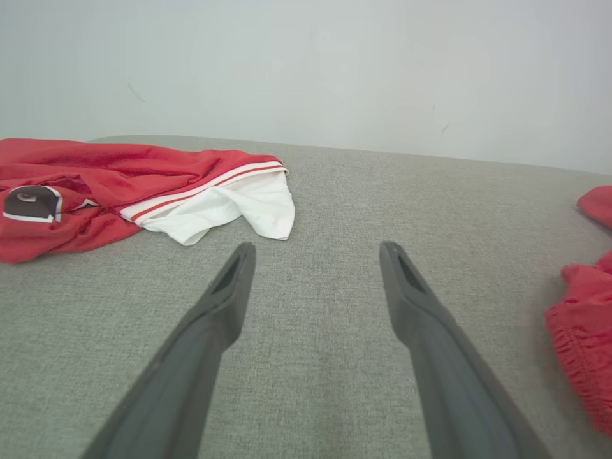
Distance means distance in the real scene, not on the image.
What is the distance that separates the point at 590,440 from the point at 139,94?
742 mm

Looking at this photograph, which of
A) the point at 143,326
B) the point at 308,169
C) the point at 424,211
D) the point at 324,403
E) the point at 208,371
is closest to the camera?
the point at 208,371

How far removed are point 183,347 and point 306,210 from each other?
0.228 metres

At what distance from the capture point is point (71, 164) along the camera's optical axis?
271 millimetres

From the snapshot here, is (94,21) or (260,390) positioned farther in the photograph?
(94,21)

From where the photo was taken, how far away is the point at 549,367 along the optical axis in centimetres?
18.0

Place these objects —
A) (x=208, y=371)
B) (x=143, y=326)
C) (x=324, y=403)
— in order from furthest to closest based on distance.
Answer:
(x=143, y=326) > (x=324, y=403) > (x=208, y=371)

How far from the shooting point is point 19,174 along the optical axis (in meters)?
0.239

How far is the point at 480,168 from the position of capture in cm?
41.6

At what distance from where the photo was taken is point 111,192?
0.248 meters

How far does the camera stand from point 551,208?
0.328m

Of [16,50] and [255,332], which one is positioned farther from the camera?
[16,50]

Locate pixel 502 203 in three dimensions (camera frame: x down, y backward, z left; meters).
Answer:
(-0.029, -0.326, -0.212)

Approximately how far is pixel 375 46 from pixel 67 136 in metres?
0.629

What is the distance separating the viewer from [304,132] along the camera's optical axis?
0.624 m

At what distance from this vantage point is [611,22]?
0.498 metres

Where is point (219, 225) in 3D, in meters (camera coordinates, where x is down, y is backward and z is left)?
(-0.003, -0.262, 0.073)

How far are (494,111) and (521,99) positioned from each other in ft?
0.171

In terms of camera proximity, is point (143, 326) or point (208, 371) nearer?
point (208, 371)

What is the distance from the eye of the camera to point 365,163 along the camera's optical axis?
0.401 meters

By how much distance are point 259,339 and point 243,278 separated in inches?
4.18

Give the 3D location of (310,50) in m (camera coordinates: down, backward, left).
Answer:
(-0.311, -0.547, -0.007)

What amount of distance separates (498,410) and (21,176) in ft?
1.076
